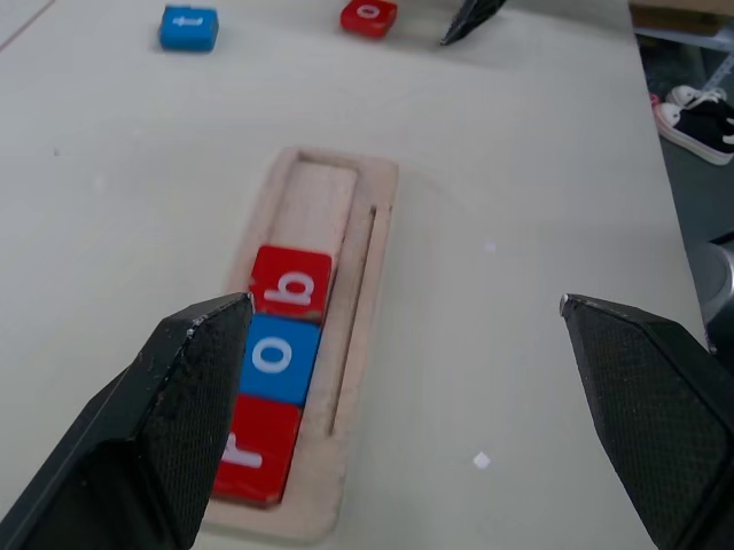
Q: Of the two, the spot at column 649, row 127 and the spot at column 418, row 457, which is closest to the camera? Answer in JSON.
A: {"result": "spot at column 418, row 457"}
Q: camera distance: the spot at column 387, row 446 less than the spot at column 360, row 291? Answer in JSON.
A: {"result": true}
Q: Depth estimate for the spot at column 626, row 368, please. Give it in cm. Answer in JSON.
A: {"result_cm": 7.8}
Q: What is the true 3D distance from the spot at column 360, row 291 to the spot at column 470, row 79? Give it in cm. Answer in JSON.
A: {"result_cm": 16.9}
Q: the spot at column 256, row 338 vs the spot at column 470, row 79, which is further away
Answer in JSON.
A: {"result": "spot at column 470, row 79"}
